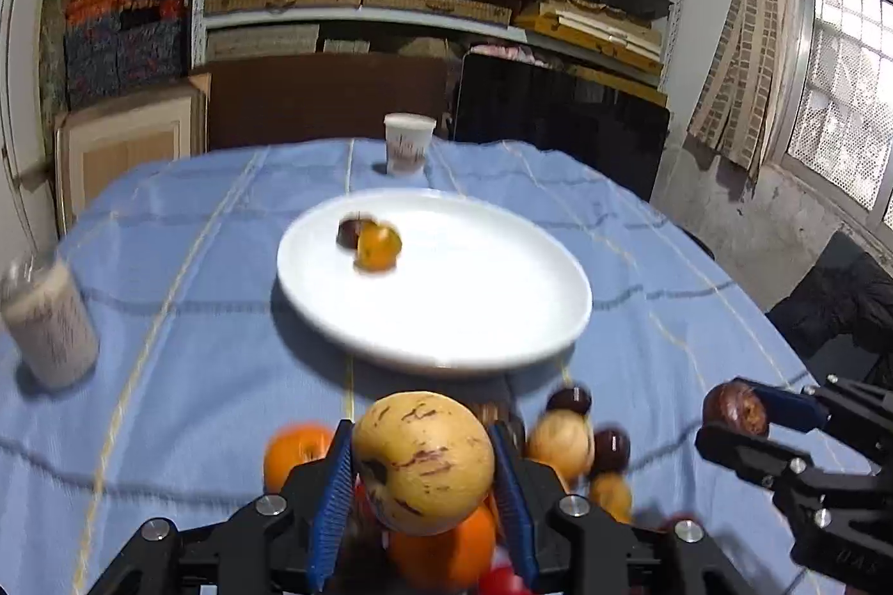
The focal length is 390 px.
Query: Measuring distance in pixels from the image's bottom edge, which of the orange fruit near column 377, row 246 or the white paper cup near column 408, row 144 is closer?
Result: The orange fruit
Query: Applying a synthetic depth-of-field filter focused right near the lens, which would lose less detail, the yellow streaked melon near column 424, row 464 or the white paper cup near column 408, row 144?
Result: The yellow streaked melon
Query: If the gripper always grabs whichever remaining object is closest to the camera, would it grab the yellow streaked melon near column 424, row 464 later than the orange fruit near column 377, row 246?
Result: No
